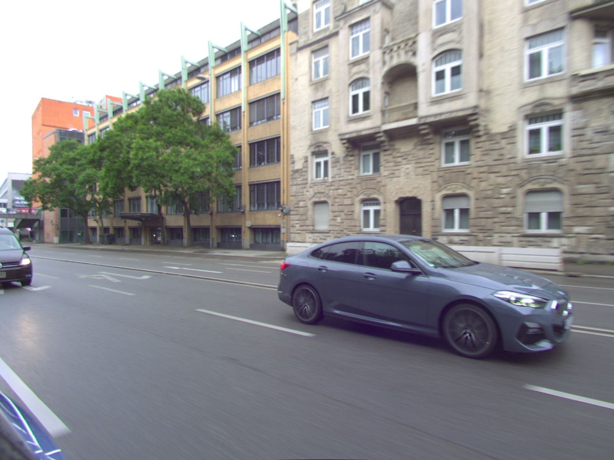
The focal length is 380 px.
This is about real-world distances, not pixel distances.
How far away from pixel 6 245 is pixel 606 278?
800 inches

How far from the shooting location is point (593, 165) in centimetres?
1498

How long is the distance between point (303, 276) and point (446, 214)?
16.0 m

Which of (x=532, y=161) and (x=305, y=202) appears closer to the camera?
(x=532, y=161)

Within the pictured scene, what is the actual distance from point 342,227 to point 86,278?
14576 mm

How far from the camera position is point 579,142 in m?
15.3

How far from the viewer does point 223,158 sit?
34.6 m

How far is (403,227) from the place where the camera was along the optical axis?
21886mm

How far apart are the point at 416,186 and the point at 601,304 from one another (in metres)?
13.6

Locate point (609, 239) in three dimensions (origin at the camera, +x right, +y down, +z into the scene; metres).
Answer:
(12.04, 0.36, 14.69)

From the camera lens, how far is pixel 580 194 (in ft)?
50.5

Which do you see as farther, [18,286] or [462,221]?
[462,221]

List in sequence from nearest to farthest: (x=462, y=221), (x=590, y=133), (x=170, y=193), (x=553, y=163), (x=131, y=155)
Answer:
(x=590, y=133) < (x=553, y=163) < (x=462, y=221) < (x=131, y=155) < (x=170, y=193)

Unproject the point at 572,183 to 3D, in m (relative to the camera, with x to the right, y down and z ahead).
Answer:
(11.13, -1.92, 15.49)

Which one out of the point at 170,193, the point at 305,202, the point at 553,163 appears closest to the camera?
the point at 553,163

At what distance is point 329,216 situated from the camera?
82.0 feet

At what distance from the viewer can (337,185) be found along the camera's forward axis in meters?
24.3

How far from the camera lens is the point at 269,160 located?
3738 cm

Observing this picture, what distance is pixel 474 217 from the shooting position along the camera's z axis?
1838 cm

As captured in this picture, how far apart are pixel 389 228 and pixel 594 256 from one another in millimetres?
9741

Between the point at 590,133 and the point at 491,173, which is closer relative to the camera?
the point at 590,133

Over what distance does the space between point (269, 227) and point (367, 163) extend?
15.6 metres

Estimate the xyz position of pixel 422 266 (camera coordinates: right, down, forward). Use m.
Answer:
(1.65, 0.52, 5.38)
